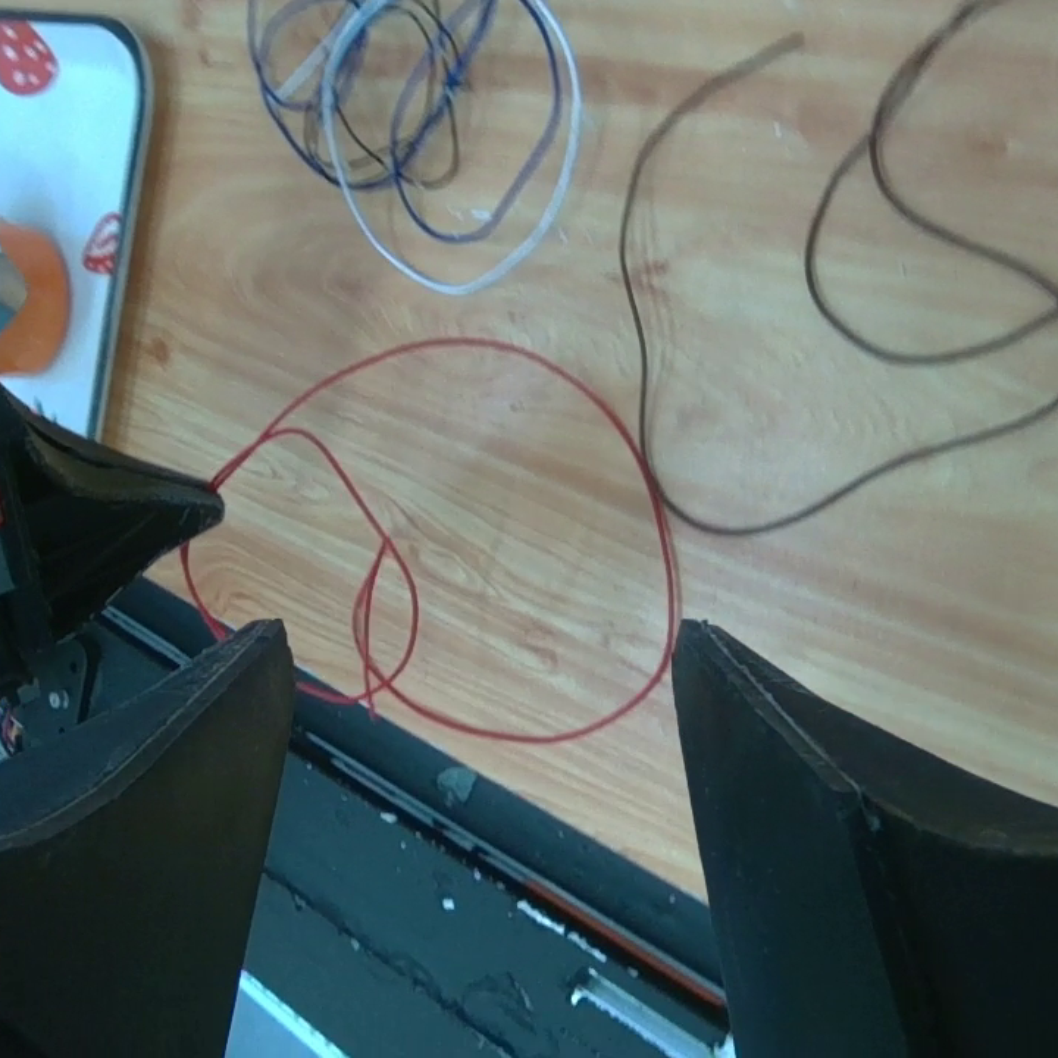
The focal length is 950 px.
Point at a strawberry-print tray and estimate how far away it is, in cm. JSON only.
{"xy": [2, 93], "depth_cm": 53.7}
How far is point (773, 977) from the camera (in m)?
0.09
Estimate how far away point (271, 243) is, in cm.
43.1
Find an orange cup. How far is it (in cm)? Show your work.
Pixel: (34, 350)
Endpoints: (24, 227), (29, 373)
Size in pixels = √((29 − 24)² + (373 − 227)²) = 146 px
True size ≈ 7.7 cm
Distance from the camera = focal length × true size ÷ size in pixels = 950 × 7.7 ÷ 146 = 50.1 cm
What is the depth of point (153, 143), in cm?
47.2
